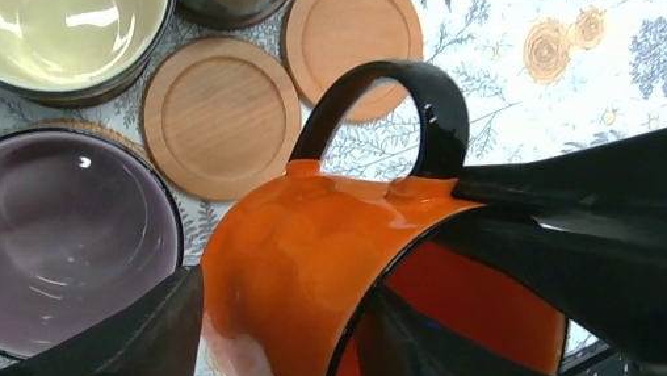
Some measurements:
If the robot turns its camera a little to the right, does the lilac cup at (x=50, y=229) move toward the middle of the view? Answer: no
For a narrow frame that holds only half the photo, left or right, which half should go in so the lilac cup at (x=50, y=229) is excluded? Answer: right
